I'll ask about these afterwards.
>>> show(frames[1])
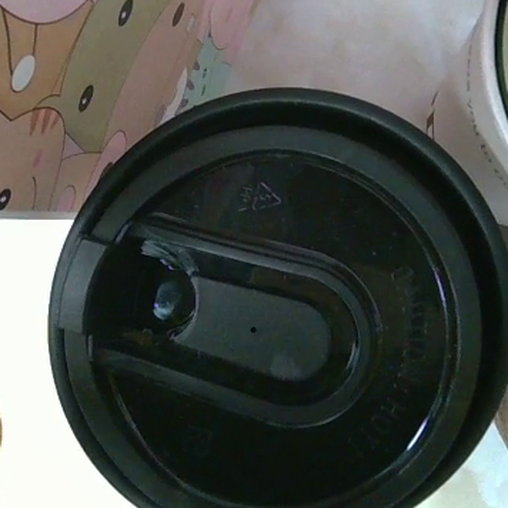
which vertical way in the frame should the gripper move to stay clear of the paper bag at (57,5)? down
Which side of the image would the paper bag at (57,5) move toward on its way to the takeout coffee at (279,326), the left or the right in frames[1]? right
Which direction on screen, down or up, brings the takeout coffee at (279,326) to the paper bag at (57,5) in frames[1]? up
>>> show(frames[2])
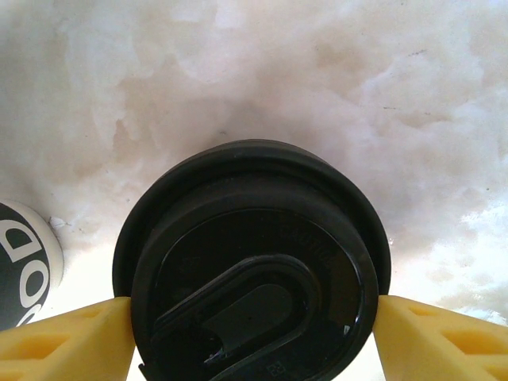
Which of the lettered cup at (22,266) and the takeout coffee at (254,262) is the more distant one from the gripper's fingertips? lettered cup
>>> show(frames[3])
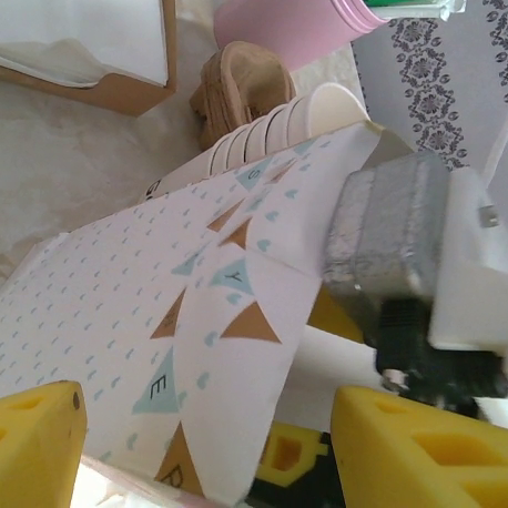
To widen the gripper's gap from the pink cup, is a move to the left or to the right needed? left
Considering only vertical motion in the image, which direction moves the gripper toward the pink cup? up
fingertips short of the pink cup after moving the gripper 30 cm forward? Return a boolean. true
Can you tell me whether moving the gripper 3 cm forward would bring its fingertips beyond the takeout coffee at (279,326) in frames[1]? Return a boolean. true
